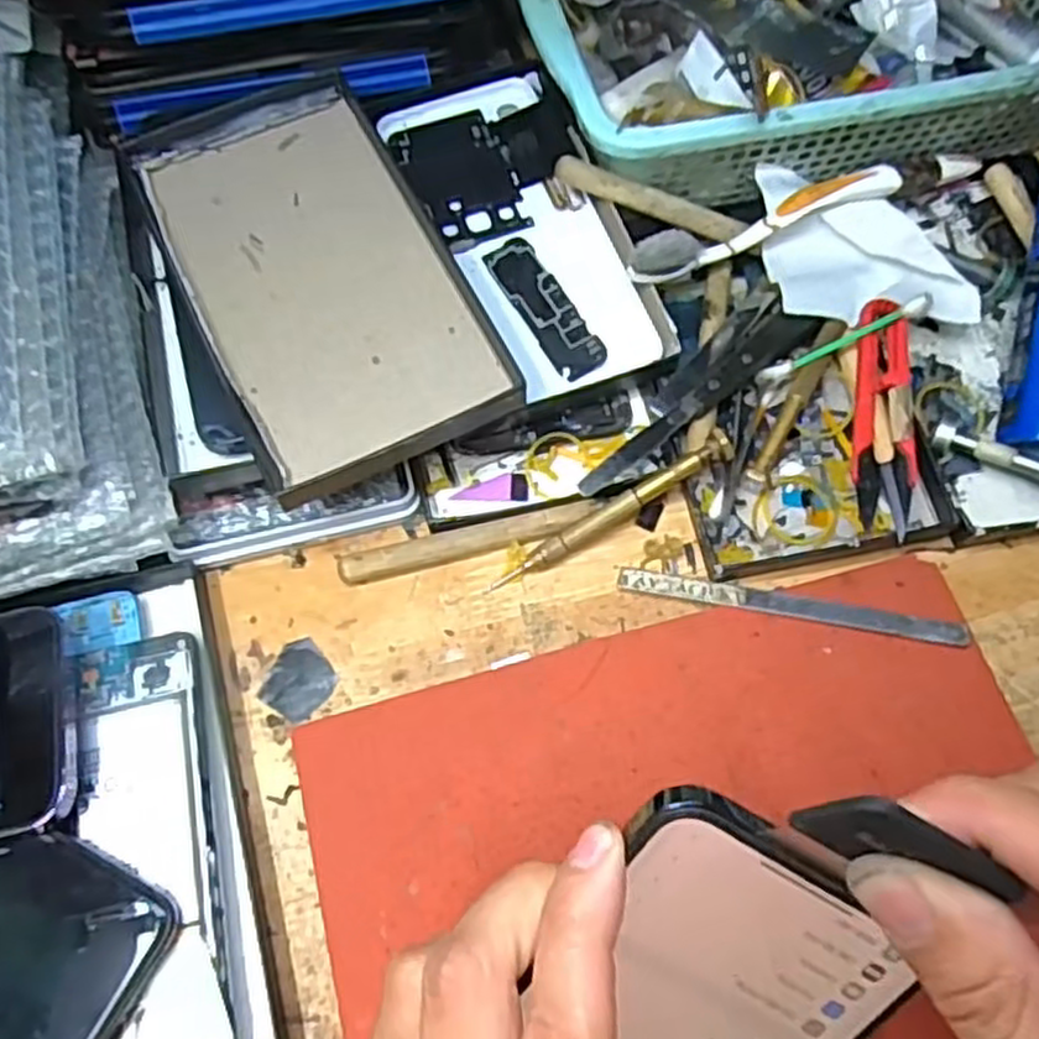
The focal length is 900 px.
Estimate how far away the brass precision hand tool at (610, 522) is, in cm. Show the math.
Edges: (489, 590), (729, 445)
Actual span across the line of sight ≈ 11.0 cm
Span in the image = √((729 - 489)² + (590 - 445)²) = 280 px
Depth = focal length × actual span / span in the image = 900 × 11.0 / 280 = 35.4 cm
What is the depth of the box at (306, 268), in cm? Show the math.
Edges: (228, 105), (391, 467)
Actual span across the line of sight ≈ 15.2 cm
Span in the image = √((391 - 228)² + (467 - 105)²) = 397 px
Depth = focal length × actual span / span in the image = 900 × 15.2 / 397 = 34.5 cm
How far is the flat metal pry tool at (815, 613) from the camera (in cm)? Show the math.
Edges: (618, 577), (970, 636)
Actual span across the line of sight ≈ 13.7 cm
Span in the image = √((970 - 618)² + (636 - 577)²) = 357 px
Depth = focal length × actual span / span in the image = 900 × 13.7 / 357 = 34.5 cm
